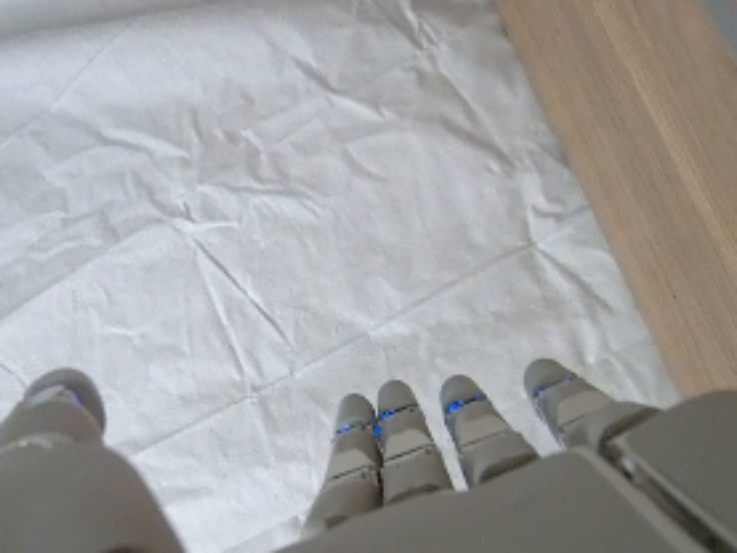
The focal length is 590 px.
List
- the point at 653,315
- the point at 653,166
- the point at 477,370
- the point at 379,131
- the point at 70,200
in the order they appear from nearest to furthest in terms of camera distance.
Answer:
the point at 653,166
the point at 653,315
the point at 477,370
the point at 379,131
the point at 70,200

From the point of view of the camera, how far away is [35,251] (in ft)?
2.14

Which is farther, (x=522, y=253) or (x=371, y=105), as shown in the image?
(x=371, y=105)

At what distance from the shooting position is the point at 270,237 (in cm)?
59.3

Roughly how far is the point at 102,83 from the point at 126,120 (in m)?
0.05

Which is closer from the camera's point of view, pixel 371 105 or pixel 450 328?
pixel 450 328

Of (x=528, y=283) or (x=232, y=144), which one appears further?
(x=232, y=144)

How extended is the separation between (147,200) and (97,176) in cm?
7.9

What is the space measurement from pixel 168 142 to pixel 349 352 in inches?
11.59

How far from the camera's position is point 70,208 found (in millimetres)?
656

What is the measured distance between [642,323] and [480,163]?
0.19 meters

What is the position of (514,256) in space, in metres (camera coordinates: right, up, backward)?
(0.130, 0.014, -0.554)

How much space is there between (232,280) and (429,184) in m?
0.21

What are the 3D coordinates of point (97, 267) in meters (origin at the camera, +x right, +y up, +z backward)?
(-0.297, 0.008, -0.622)

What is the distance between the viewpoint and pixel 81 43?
27.08 inches

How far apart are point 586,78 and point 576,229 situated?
128 mm

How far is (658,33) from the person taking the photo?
0.35 metres

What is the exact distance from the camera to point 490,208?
0.57 metres

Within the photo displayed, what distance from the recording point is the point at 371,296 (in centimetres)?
56.8

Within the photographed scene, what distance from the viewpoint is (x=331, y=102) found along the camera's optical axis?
608mm

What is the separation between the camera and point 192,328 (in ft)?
1.93

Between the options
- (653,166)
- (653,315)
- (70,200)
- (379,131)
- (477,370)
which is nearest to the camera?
(653,166)

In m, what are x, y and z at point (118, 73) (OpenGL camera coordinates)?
(-0.286, 0.209, -0.673)
